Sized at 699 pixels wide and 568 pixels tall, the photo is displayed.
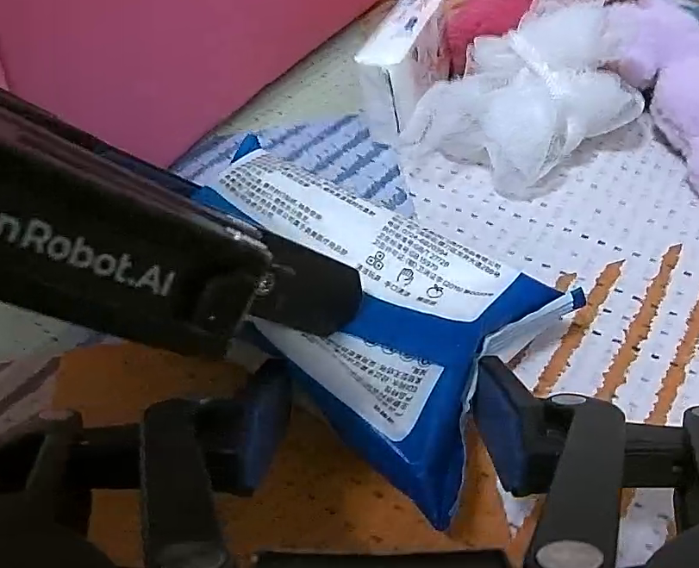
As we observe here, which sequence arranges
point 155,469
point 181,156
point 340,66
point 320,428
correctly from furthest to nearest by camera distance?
1. point 340,66
2. point 181,156
3. point 320,428
4. point 155,469

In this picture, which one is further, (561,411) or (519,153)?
(519,153)

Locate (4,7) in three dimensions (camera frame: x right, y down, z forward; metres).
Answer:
(-0.109, -0.083, 0.165)

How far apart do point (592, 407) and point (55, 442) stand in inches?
3.18

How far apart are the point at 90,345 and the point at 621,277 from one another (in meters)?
0.175

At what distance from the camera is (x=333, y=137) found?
272 millimetres

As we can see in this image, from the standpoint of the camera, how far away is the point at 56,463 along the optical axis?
3.08 inches

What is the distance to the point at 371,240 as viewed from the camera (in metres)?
0.169

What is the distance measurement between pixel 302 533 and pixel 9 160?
11.7 cm

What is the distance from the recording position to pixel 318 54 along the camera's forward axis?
0.335 metres

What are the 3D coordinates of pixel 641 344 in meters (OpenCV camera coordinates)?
(0.088, 0.020, 0.181)

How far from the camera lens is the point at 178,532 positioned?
0.211 feet

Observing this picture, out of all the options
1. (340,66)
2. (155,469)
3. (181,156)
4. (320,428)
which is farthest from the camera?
(340,66)

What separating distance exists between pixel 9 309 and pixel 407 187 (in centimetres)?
15.6

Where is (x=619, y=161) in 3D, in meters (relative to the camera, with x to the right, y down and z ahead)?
(0.111, -0.049, 0.245)

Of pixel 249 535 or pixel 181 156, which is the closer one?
pixel 249 535

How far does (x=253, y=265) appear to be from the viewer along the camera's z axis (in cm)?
9.5

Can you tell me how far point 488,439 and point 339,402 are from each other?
33 mm

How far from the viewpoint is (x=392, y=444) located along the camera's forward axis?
0.417 ft

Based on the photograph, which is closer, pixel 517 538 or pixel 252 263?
pixel 252 263

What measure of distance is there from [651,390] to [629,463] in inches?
3.85

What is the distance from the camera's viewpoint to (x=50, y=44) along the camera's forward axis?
7.34 inches

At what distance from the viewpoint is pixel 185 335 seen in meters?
0.089
